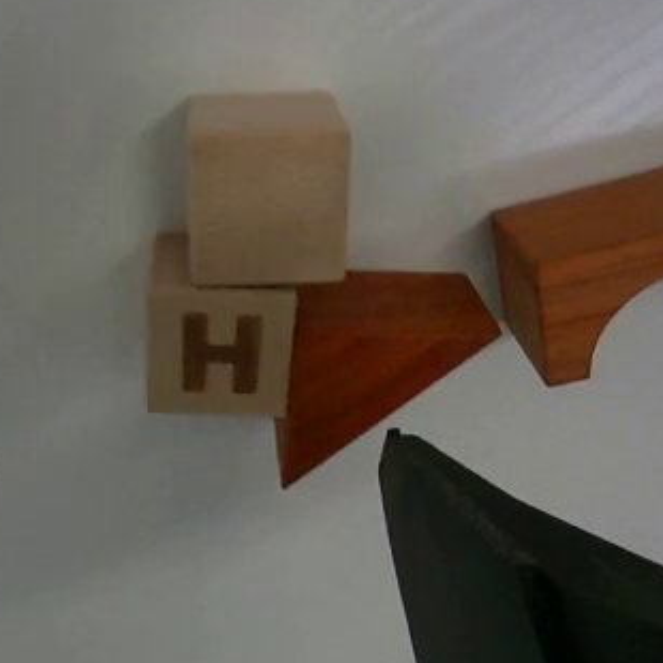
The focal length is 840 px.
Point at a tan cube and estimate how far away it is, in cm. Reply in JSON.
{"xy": [266, 152], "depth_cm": 14.9}
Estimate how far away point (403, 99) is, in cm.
17.2
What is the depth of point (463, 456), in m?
0.22
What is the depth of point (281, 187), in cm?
15.2
